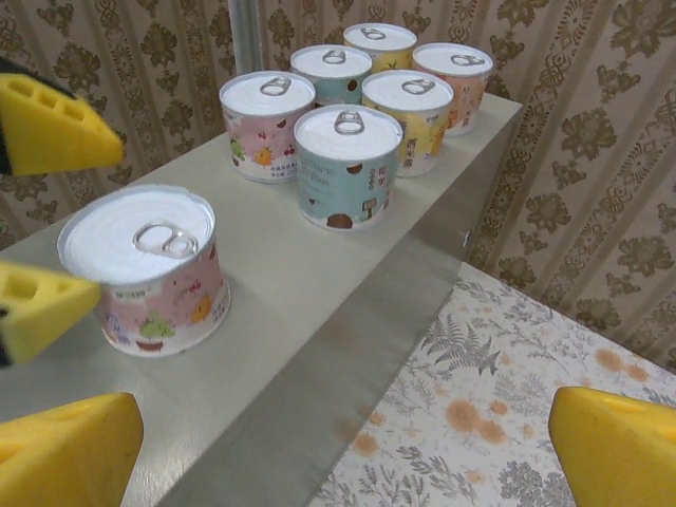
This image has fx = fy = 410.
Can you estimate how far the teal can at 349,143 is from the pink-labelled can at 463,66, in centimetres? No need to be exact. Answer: Just about 18 cm.
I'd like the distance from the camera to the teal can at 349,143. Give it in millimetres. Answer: The teal can at 349,143 sits about 280 mm away.
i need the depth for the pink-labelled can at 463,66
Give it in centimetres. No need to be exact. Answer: I'd estimate 38 cm.
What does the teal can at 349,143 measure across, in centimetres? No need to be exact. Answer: Just about 7 cm.
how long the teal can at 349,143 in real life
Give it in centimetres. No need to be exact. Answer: It's 9 cm long.
